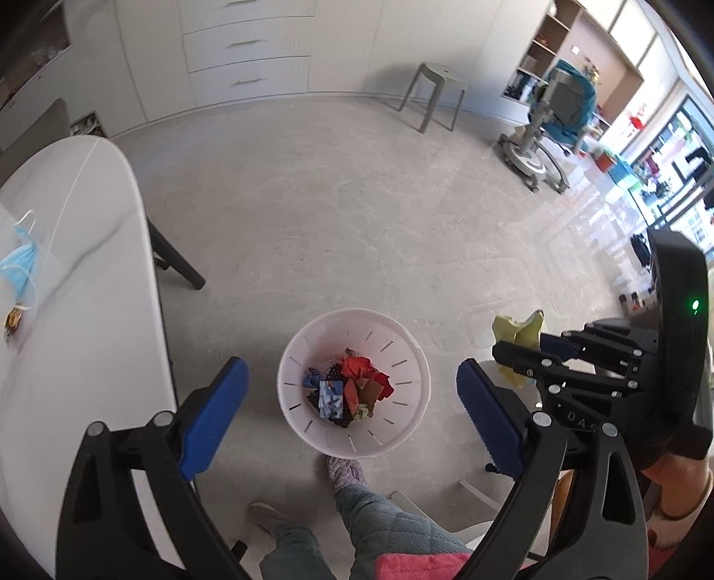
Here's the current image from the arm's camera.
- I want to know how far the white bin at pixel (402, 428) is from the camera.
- The camera is 42.4 cm from the white bin at pixel (402, 428).
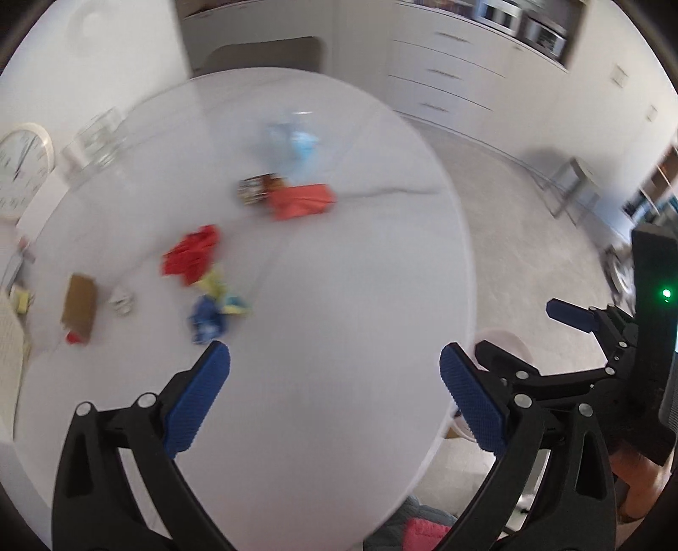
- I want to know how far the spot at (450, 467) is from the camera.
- The camera is 75.5 cm from the spot at (450, 467).
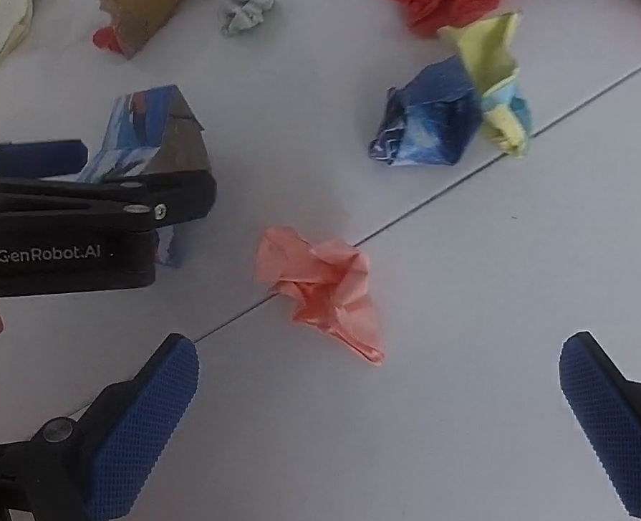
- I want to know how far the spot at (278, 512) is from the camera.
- The camera is 16.7 cm from the spot at (278, 512).
